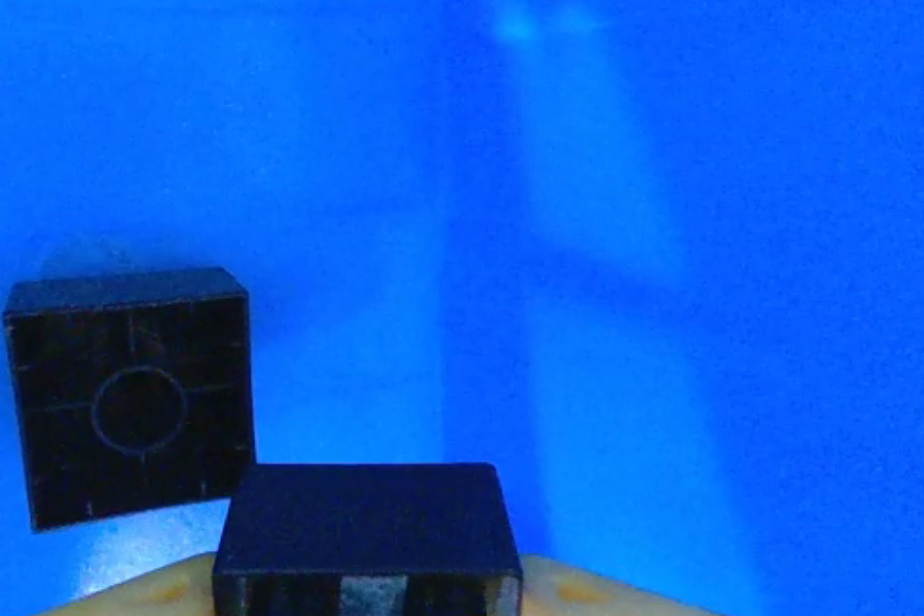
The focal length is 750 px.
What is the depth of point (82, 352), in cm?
10.3
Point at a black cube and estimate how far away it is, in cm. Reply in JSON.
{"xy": [365, 580], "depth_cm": 7.6}
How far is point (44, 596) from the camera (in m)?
0.130
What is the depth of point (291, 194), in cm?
12.9
